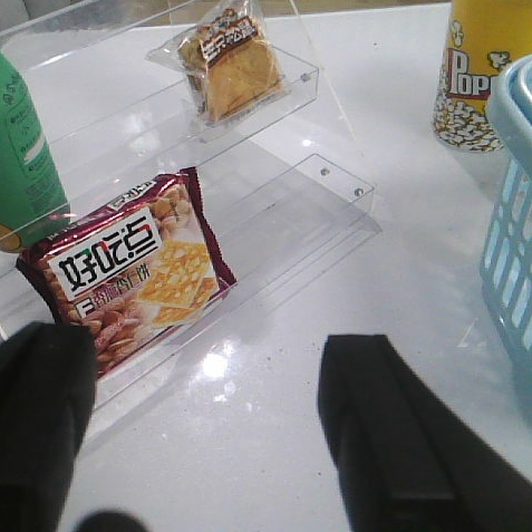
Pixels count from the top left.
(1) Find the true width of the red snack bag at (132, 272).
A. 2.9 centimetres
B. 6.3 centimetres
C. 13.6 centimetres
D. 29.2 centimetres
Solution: C
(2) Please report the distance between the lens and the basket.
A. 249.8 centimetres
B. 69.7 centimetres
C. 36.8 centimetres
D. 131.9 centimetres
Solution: C
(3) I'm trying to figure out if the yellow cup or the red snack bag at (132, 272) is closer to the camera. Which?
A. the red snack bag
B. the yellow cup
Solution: A
